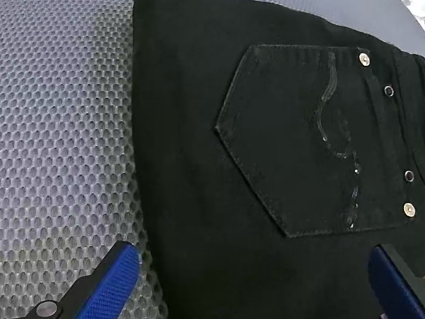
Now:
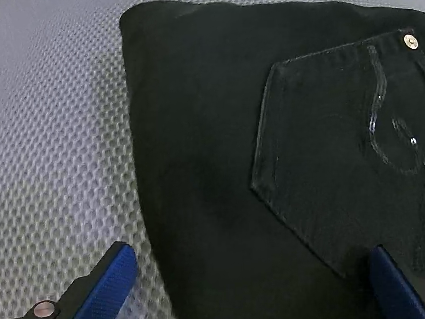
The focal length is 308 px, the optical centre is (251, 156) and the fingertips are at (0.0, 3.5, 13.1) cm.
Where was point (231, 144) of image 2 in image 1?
[205, 96]
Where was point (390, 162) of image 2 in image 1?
[327, 142]
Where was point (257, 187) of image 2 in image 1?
[219, 129]
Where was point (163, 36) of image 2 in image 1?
[169, 7]
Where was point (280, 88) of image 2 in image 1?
[252, 64]
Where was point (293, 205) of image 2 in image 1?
[245, 152]
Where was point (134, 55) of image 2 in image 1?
[143, 19]
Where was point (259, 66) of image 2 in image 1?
[239, 45]
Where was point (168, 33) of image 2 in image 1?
[173, 5]
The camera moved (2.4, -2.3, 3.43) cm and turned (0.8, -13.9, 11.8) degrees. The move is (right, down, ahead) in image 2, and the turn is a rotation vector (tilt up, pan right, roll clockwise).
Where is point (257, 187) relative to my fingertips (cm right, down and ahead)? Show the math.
Match in image 1: (219, 129)
Lens distortion: small
With the camera's turn undone = (219, 129) rotated by (-0.8, 13.9, -11.8) degrees = (289, 133)
Disparity in y = 133 - 187 = -54 px
Pixels from centre = 133 - 156 = -23 px
Depth = (focal length · move down - pixels from centre · move ahead) / disparity = (308 · (-2.3) - (-23) · 3.43) / (-54) = (-708.4 - (-78.89)) / (-54) = -629.51 / (-54) = 11.7 cm
Right of the camera = (x - centre x) · depth / focal length = (257 - 251) · 11.7 / 308 = 0.2 cm
Down from the camera = (y - centre y) · depth / focal length = (187 - 156) · 11.7 / 308 = 1.2 cm
Offset = (right, down, depth) - fingertips = (0.2, 1.2, 11.7) - (0.0, 3.5, 13.1) = (0.2, -2.3, -1.4) cm
Between the fingers? no
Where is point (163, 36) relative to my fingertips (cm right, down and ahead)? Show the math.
Match in image 1: (169, 7)
Lens distortion: too large to triangulate
Estimated depth ≈ 14.4 cm
Right of the camera ≈ -4.5 cm
Down from the camera ≈ -6.1 cm
Offset = (right, down, depth) - fingertips = (-4.5, -6.1, 14.4) - (0.0, 3.5, 13.1) = (-4.5, -9.6, 1.3) cm
Between the fingers? no
